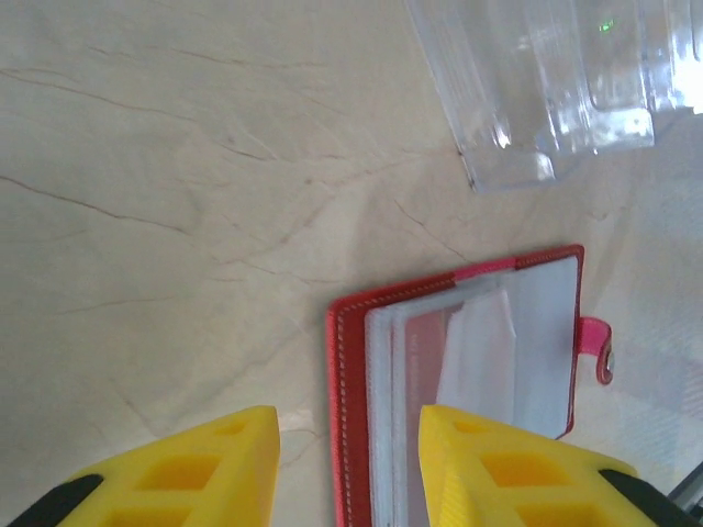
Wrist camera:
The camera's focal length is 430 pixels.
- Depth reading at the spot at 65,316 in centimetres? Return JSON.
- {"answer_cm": 9.2}
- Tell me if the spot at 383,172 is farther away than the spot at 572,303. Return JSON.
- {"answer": false}
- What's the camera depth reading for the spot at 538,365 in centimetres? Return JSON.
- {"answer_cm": 20.8}
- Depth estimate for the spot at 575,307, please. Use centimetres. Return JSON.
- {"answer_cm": 22.3}
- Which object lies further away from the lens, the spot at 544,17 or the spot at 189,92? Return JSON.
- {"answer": "spot at 544,17"}
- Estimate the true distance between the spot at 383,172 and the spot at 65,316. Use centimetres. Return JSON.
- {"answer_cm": 9.8}
